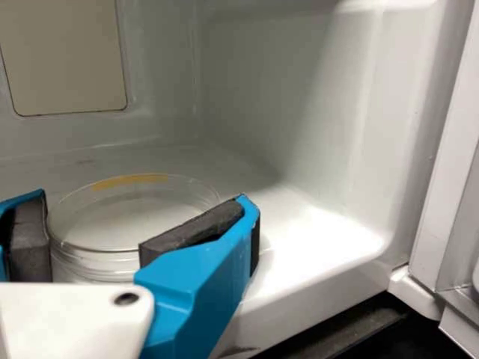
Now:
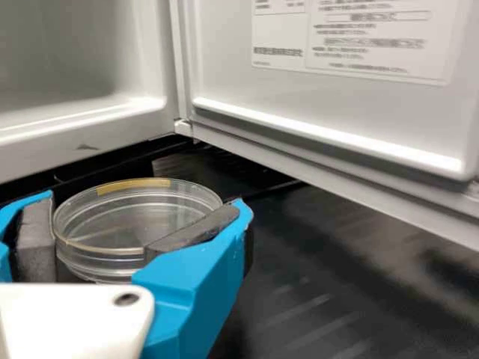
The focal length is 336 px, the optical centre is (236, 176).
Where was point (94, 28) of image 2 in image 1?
[268, 79]
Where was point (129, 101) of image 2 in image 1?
[310, 217]
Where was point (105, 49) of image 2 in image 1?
[280, 116]
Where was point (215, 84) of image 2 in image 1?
out of view
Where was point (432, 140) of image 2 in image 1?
out of view
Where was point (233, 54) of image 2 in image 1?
out of view
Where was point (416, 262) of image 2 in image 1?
out of view
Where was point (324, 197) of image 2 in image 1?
out of view
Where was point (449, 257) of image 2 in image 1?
out of view
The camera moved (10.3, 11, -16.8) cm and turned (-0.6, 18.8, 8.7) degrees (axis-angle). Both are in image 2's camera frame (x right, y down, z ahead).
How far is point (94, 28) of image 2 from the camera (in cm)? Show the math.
Match in image 1: (268, 79)
Lens distortion: small
Corrected for the turn = (268, 79) rotated by (0.6, -18.8, -8.7) degrees = (140, 77)
Disparity in y = 77 − 28 = 49 px
Pixels from centre = 77 − 176 = -99 px
Depth = (focal length × move down − pixels from centre × move ahead) ÷ disparity = (336 × 11 − (-99) × (-16.8)) ÷ 49 = (3696 − 1663.2) ÷ 49 = 2032.8 ÷ 49 = 41.5 cm
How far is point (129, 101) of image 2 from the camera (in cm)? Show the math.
Match in image 1: (310, 217)
Lens distortion: small
Corrected for the turn = (310, 217) rotated by (0.6, -18.8, -8.7) degrees = (204, 210)
Disparity in y = 210 − 101 = 109 px
Pixels from centre = 210 − 176 = 34 px
Depth = (focal length × move down − pixels from centre × move ahead) ÷ disparity = (336 × 11 − 34 × (-16.8)) ÷ 109 = (3696 − (-571.2)) ÷ 109 = 4267.2 ÷ 109 = 39.1 cm
